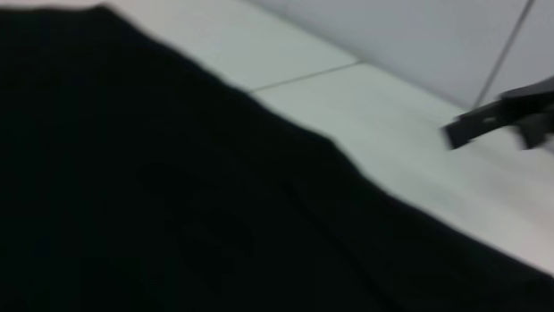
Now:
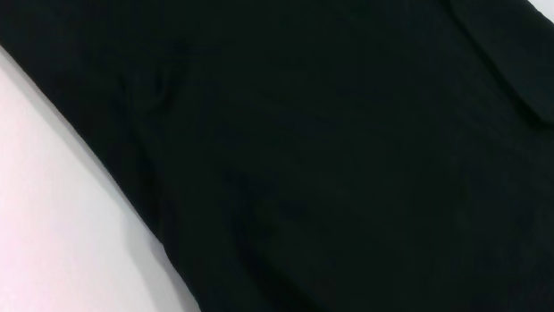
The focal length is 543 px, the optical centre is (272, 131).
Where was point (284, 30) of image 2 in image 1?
[125, 276]
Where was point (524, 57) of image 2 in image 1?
[376, 243]
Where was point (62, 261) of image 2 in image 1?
out of view
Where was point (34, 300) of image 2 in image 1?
out of view
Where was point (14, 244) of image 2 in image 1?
out of view
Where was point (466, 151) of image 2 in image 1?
out of view
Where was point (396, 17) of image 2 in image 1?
[247, 227]
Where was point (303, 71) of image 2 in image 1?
out of view
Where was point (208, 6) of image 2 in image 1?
[32, 269]
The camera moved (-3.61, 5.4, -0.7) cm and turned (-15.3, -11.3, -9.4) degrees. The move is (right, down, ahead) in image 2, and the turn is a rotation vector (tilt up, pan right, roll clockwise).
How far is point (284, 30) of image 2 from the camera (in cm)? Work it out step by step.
Match in image 1: (125, 276)
Lens distortion: small
With the camera's turn undone = (125, 276) rotated by (15.3, 11.3, 9.4) degrees = (230, 110)
Parallax in y = 110 − 30 = 80 px
Pixels from centre = 110 − 131 = -21 px
Depth = (focal length × move down − pixels from centre × move ahead) / parallax = (543 × 5.4 − (-21) × (-0.7)) / 80 = (2932.2 − 14.7) / 80 = 2917.5 / 80 = 36.5 cm
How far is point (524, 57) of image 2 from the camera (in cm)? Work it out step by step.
Match in image 1: (376, 243)
Lens distortion: small
With the camera's turn undone = (376, 243) rotated by (15.3, 11.3, 9.4) degrees = (480, 124)
Parallax in y = 124 − 57 = 67 px
Pixels from centre = 124 − 131 = -7 px
Depth = (focal length × move down − pixels from centre × move ahead) / parallax = (543 × 5.4 − (-7) × (-0.7)) / 67 = (2932.2 − 4.9) / 67 = 2927.3 / 67 = 43.7 cm
